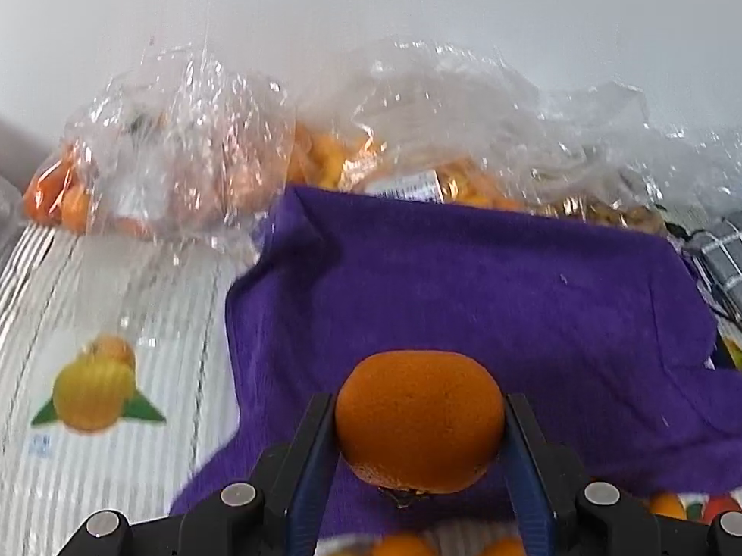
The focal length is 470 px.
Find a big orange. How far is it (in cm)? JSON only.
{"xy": [419, 419], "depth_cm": 10.1}
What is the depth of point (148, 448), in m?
0.206
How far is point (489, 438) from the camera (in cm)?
10.3
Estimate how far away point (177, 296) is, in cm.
27.4
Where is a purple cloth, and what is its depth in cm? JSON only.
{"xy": [592, 320], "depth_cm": 33.5}
